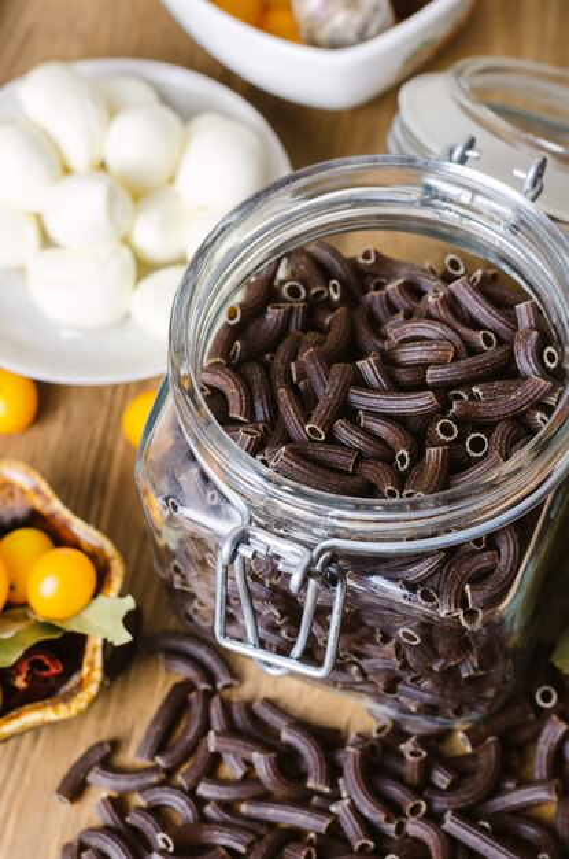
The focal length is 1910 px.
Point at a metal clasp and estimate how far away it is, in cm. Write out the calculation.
Position in the image: (300, 579)
Endpoints: (241, 526), (322, 678)
Apparent size = √((322 − 241)² + (678 − 526)²) = 172 px
True size ≈ 4.5 cm
Depth = focal length × true size ÷ apparent size = 1910 × 4.5 ÷ 172 = 50.0 cm
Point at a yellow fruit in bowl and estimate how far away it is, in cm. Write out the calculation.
Position in the image: (61, 583)
Endpoints: (39, 615), (84, 553)
Apparent size = √((84 − 39)² + (615 − 553)²) = 77 px
True size ≈ 2.3 cm
Depth = focal length × true size ÷ apparent size = 1910 × 2.3 ÷ 77 = 57.1 cm
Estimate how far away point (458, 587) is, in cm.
50.8
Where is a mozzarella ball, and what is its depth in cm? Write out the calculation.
Position in the image: (66, 111)
Endpoints: (37, 66), (99, 162)
Apparent size = √((99 − 37)² + (162 − 66)²) = 114 px
True size ≈ 3.8 cm
Depth = focal length × true size ÷ apparent size = 1910 × 3.8 ÷ 114 = 63.7 cm
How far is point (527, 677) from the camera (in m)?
0.599
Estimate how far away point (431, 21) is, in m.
0.630
